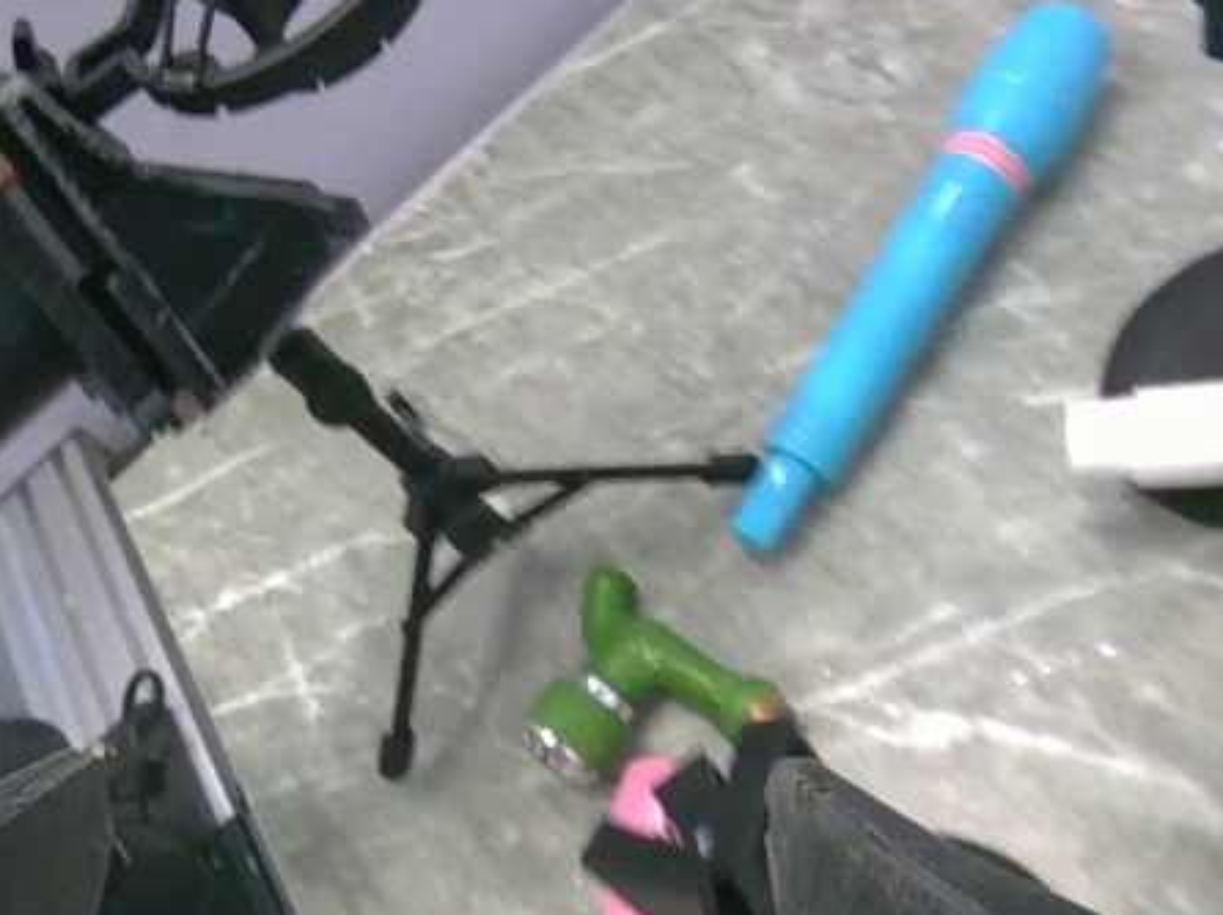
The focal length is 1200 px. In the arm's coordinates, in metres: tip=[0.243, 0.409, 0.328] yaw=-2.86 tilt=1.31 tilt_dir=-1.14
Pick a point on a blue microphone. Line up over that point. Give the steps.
Blue microphone: at (1034, 89)
Where the gripper would land: (675, 899)
Error right in the picture ~ 0.099 m
Error up in the picture ~ 0.325 m
Picture right, in the arm's axes = (cos(yaw), sin(yaw)) = (cos(-2.86), sin(-2.86)) = (-0.961, -0.278)
Picture up, in the arm's axes = (-sin(yaw), cos(yaw)) = (0.278, -0.961)
Move = error right * picture right + error up * picture up = 0.099 * (-0.961, -0.278) + 0.325 * (0.278, -0.961) = (-0.005, -0.340) m
New position = tip + move = (0.243, 0.409) + (-0.005, -0.340) = (0.238, 0.069) m
Distance to move = sqrt((-0.005)**2 + (-0.340)**2) = 0.340 m
Lined up before the move (within 0.02 m)? 0.340 >= 0.02, so no
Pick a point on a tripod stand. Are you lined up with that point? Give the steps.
Tripod stand: at (443, 487)
Where the gripper would land: (675, 899)
Error right in the picture ~ -0.122 m
Error up in the picture ~ 0.180 m
Picture right, in the arm's axes = (cos(yaw), sin(yaw)) = (cos(-2.86), sin(-2.86)) = (-0.961, -0.278)
Picture up, in the arm's axes = (-sin(yaw), cos(yaw)) = (0.278, -0.961)
Move = error right * picture right + error up * picture up = -0.122 * (-0.961, -0.278) + 0.180 * (0.278, -0.961) = (0.167, -0.139) m
New position = tip + move = (0.243, 0.409) + (0.167, -0.139) = (0.410, 0.270) m
Distance to move = sqrt(0.167**2 + (-0.139)**2) = 0.217 m
Lined up (within 0.02 m)? 0.217 >= 0.02, so no
